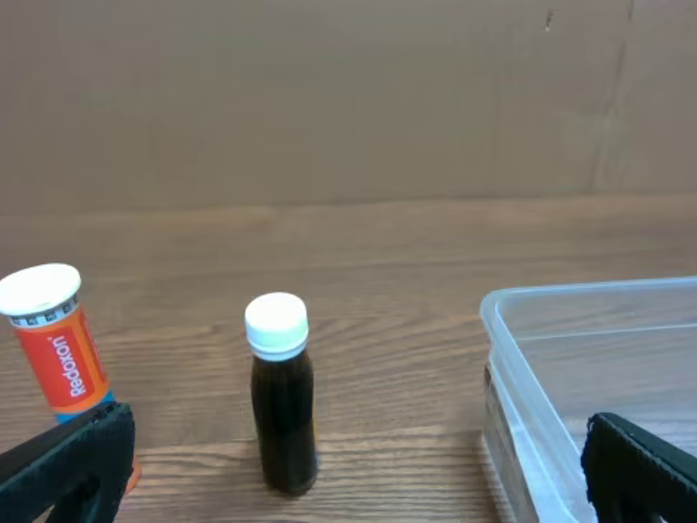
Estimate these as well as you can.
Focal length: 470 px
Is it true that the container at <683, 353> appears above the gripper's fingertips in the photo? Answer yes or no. Yes.
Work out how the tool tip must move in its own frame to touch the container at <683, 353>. Right: 207 millimetres, down: 111 millimetres, forward: 172 millimetres.
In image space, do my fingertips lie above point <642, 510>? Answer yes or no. Yes.
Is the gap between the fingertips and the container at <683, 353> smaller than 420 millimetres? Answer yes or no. Yes.
